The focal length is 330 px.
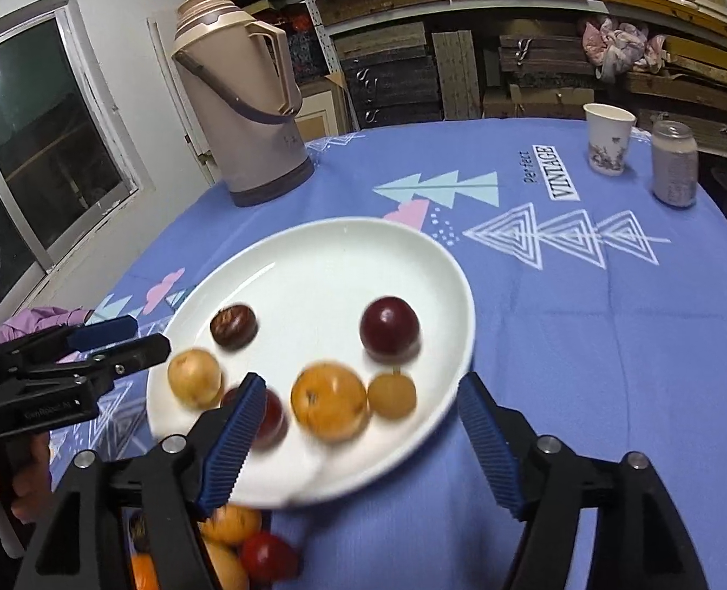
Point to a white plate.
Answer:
(323, 258)

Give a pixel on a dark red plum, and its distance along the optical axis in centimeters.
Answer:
(389, 328), 19.8 centimeters

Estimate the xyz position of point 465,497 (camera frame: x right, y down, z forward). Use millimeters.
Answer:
(55, 108, 148)

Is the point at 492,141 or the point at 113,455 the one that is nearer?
the point at 113,455

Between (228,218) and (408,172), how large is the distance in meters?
0.30

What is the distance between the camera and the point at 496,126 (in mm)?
508

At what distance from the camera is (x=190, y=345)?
270mm

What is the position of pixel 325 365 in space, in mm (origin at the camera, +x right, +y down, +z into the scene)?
(-21, 39, 183)

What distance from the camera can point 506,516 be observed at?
0.13m

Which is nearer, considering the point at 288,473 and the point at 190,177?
the point at 288,473

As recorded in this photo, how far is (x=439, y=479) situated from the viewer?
0.16 metres

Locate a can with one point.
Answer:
(675, 163)

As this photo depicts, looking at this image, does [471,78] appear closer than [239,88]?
No

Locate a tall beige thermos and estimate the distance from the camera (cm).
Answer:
[244, 100], 40.2 cm

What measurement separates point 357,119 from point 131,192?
109.5 centimetres

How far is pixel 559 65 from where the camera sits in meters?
0.86

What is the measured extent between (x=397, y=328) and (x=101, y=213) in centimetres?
149.3

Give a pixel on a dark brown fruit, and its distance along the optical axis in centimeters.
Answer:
(234, 325), 25.7 centimeters

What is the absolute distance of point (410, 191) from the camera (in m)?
0.40

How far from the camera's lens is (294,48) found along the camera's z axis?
119.8 centimetres

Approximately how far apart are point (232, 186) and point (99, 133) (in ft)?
3.80

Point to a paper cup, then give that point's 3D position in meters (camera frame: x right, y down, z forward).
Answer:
[607, 138], at (0.302, -0.193, 0.294)

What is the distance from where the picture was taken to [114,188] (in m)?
1.12
